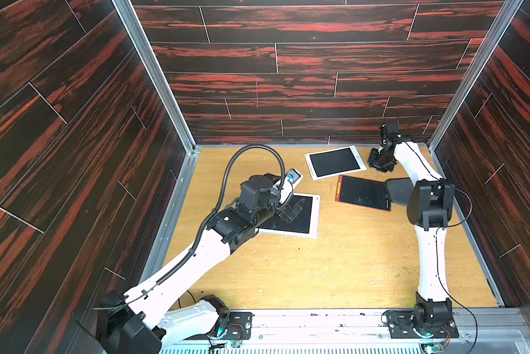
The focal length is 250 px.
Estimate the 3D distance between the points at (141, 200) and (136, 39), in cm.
54.5
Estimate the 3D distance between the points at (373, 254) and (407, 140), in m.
0.418
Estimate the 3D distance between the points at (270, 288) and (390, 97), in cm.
86.0
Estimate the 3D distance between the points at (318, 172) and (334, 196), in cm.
13.6
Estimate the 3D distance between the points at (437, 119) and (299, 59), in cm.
69.5
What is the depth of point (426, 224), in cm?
64.8
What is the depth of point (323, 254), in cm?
89.9
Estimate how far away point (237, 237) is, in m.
0.527
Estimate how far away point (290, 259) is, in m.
0.883
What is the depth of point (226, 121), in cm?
114.1
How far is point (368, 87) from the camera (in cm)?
98.4
